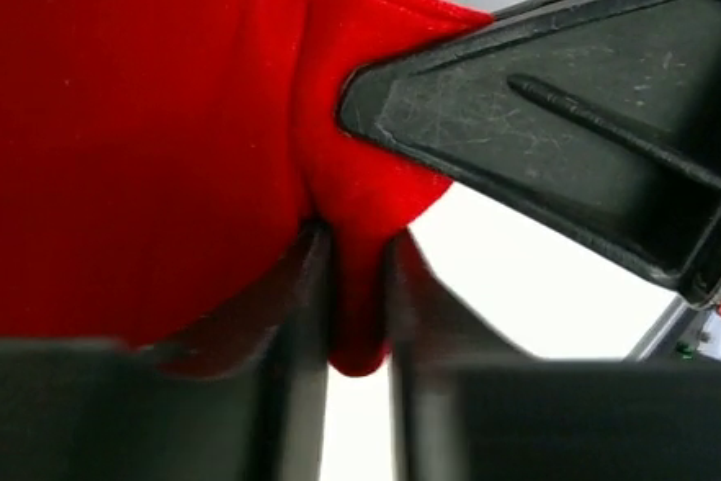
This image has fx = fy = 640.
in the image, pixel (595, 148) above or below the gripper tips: above
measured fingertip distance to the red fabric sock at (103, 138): 6.3 cm
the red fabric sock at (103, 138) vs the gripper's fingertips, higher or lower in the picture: higher
